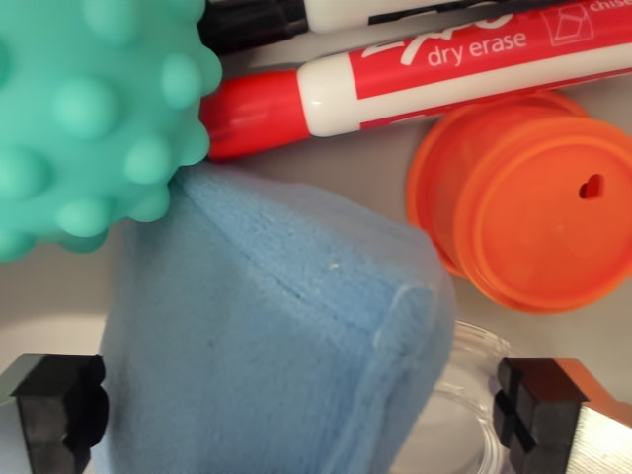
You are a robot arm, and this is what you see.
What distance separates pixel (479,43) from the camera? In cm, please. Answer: 10.3
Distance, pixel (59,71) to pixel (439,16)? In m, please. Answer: 0.079
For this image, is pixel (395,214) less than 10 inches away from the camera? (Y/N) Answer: Y
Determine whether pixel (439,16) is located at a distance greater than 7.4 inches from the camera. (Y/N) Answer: N
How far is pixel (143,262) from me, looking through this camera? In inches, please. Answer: 4.4
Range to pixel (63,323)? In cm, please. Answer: 13.4
